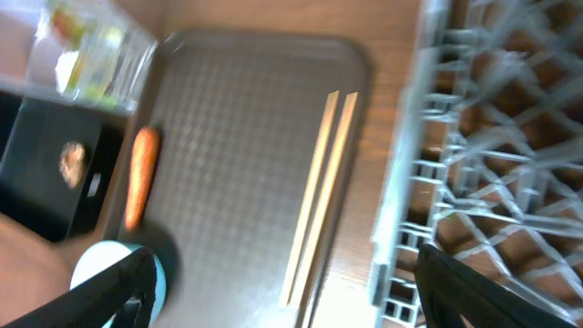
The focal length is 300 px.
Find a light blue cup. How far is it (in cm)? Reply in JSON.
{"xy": [104, 254], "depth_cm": 35.3}
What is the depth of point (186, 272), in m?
0.363
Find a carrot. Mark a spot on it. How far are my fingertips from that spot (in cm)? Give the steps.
Where the fingertips would meet: at (288, 271), depth ~ 9.5 cm
Carrot: at (147, 142), depth ~ 38.1 cm
Forward = object depth - fingertip depth = 38.1 - 9.5 = 28.6 cm
Right of the fingertips ~ -18.3 cm
Down from the fingertips ~ -6.1 cm
Total distance = sqrt(forward**2 + right**2 + down**2) = sqrt(28.6**2 + (-18.3)**2 + (-6.1)**2) = 34.5 cm
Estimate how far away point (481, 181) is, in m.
0.266
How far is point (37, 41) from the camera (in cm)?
52.4
